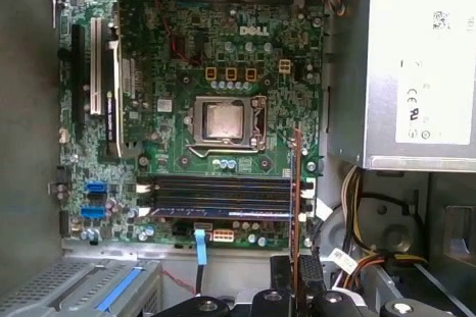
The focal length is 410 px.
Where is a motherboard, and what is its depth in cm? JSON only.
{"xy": [190, 101], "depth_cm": 37.5}
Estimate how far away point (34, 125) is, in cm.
34.4
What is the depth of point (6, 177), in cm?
31.0
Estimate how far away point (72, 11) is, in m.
0.370
